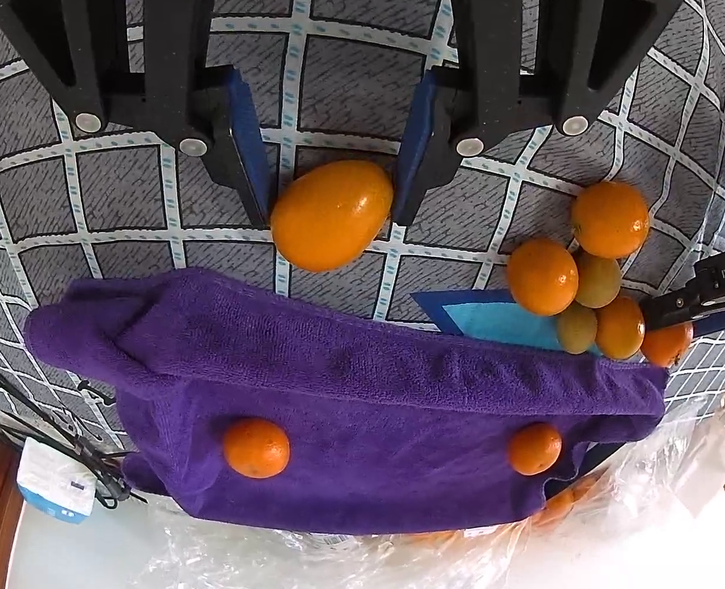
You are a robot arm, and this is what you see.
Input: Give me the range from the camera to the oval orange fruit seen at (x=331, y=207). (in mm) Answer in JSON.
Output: {"value_mm": 101}
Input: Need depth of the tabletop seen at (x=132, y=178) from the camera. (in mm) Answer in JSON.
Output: {"value_mm": 106}
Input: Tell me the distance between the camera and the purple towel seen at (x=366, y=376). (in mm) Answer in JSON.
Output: {"value_mm": 138}
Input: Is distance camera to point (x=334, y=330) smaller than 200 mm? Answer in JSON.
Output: {"value": true}
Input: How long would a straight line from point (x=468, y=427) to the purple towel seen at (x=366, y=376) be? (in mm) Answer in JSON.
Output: {"value_mm": 121}
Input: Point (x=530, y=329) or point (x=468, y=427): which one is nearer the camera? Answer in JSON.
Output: {"value": "point (x=530, y=329)"}
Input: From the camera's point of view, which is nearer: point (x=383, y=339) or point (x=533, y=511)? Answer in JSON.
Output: {"value": "point (x=383, y=339)"}
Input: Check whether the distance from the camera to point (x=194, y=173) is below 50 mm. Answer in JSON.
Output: {"value": false}
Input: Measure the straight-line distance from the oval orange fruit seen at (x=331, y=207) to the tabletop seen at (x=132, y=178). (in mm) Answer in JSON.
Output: {"value_mm": 75}
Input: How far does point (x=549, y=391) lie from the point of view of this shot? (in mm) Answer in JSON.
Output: {"value_mm": 164}
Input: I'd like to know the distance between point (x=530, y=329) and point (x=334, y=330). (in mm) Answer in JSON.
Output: {"value_mm": 104}
